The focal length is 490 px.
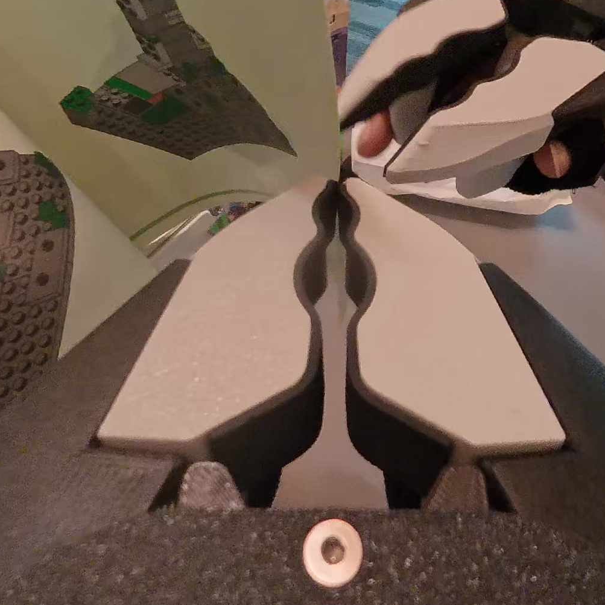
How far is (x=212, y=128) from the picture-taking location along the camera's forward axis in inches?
6.70

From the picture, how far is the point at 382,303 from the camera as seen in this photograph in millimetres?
86

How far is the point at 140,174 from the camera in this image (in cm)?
21.6

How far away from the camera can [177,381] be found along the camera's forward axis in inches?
2.97

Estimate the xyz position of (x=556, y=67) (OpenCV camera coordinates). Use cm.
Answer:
(8.8, -8.1, 14.9)

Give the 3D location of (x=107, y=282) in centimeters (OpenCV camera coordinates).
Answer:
(-6.4, -0.9, 16.8)

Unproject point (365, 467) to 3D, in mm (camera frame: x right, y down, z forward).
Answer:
(46, 110, 362)

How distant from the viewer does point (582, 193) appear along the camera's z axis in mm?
570

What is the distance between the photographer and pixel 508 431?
67mm

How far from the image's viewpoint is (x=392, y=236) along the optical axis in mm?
101

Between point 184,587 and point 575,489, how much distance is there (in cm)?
4.5

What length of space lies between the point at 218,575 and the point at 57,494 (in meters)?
0.024

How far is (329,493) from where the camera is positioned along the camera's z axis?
1.153 feet

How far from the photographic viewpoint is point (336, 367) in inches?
16.09
